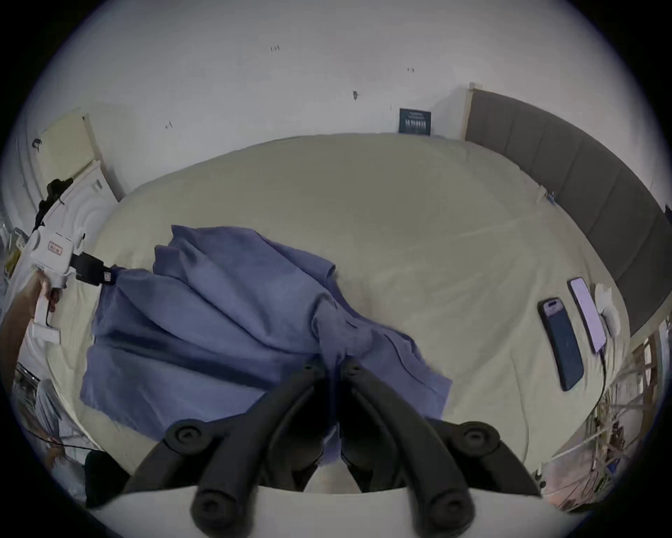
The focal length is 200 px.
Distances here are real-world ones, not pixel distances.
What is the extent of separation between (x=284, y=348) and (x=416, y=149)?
0.72 m

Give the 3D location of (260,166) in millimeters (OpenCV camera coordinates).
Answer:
(-237, -325, 545)

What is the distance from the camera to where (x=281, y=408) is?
6.0 centimetres

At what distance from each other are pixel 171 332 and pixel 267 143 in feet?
2.98

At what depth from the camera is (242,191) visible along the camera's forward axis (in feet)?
1.41

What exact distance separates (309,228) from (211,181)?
0.47 m

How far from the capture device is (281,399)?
66 mm

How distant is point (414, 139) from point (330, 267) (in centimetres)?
79.2

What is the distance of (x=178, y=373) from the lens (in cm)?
14.9

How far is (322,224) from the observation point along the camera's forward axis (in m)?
0.32

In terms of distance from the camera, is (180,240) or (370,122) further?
(370,122)

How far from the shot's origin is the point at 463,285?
23.3 centimetres

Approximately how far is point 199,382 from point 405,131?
3.850 ft

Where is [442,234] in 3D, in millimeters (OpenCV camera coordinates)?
(174, -57, 293)

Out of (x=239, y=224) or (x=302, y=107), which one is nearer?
(x=239, y=224)

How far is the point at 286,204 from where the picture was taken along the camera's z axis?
0.37 m

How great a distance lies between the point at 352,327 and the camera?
7.28 inches

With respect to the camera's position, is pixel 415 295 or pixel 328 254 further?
pixel 328 254

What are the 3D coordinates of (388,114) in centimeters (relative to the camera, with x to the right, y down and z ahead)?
(25.6, -75.7, 76.1)

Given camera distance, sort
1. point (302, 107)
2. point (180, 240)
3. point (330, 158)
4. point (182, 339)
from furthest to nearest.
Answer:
point (302, 107) > point (330, 158) > point (180, 240) > point (182, 339)

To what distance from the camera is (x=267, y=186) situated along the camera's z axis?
1.414 feet

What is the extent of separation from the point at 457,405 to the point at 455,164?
0.62 m

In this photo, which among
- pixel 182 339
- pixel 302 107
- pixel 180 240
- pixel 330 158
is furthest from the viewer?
pixel 302 107
